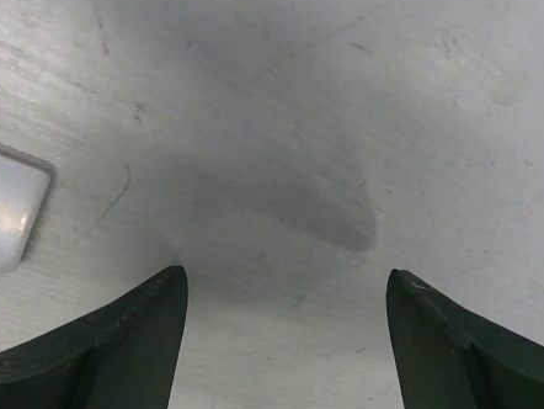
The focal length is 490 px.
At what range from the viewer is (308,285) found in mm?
160

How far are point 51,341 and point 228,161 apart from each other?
0.066 m

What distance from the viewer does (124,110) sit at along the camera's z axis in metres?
0.125

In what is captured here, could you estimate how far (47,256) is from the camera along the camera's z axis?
0.141m

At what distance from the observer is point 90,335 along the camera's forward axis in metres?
0.090

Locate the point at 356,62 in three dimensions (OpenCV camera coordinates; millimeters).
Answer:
(22, -37, 127)

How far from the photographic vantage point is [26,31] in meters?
0.113

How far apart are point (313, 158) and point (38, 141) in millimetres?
72

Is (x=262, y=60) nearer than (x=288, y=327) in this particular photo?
Yes

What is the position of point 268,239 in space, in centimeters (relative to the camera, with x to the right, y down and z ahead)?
(-0.1, 1.1, 14.9)

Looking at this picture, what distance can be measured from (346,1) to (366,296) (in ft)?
0.312

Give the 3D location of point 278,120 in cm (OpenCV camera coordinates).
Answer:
(0.2, -2.3, 13.2)

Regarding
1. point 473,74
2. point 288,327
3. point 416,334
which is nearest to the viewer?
point 416,334

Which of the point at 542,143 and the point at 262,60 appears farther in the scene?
the point at 542,143

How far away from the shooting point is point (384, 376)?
18.8 centimetres

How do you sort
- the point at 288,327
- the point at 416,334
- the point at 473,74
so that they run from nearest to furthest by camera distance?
the point at 416,334, the point at 473,74, the point at 288,327

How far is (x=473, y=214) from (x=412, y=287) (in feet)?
0.167

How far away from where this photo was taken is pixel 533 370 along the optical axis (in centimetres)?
6.8

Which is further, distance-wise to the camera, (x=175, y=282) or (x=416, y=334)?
(x=175, y=282)

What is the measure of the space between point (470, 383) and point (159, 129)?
9.4 cm

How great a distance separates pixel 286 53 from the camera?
0.405 feet

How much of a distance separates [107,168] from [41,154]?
1.6cm

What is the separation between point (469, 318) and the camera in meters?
0.098
